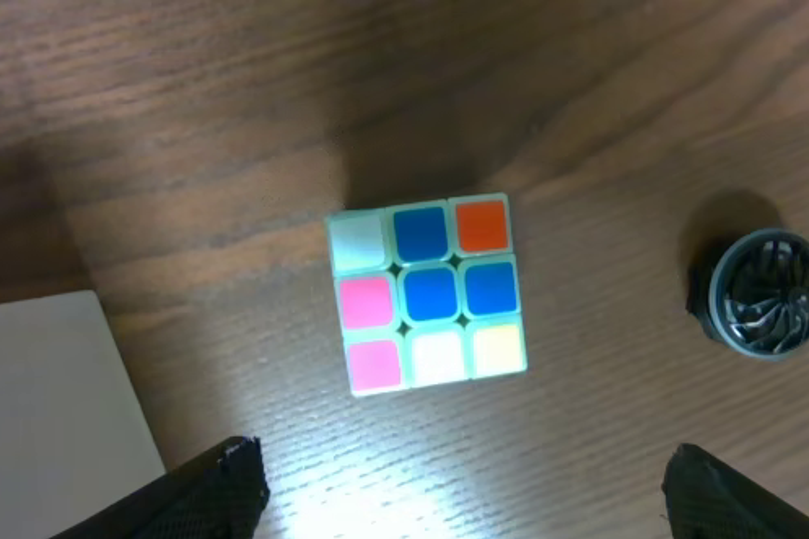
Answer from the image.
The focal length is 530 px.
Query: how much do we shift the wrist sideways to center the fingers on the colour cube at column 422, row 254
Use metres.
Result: Left by 0.011 m
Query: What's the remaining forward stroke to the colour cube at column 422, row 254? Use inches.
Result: 3.0 in
